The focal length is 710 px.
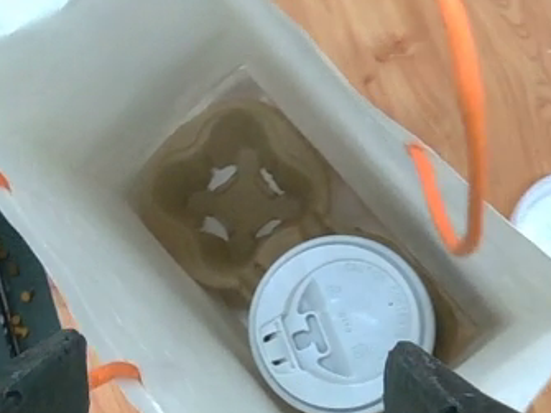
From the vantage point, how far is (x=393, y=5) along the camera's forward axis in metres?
0.545

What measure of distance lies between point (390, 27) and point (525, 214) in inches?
6.80

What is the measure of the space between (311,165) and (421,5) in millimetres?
187

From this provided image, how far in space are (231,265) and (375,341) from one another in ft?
0.407

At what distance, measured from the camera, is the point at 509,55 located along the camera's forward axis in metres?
0.536

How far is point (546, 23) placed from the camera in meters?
0.546

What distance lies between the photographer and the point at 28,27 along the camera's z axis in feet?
0.850

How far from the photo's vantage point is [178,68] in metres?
0.371

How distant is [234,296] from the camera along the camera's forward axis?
1.418ft

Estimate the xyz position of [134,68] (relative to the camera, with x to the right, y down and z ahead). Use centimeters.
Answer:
(-6.7, -6.5, 33.8)

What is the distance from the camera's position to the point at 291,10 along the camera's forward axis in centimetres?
53.9

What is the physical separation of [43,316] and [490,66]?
0.367 metres

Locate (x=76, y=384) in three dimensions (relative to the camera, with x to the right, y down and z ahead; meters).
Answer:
(-0.039, 0.035, 0.137)

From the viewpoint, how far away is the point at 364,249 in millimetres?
356

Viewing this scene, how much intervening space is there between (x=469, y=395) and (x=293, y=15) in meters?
0.465

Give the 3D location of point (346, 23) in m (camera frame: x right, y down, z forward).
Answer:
(0.052, -0.135, 0.538)

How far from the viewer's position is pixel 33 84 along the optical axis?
0.285 metres
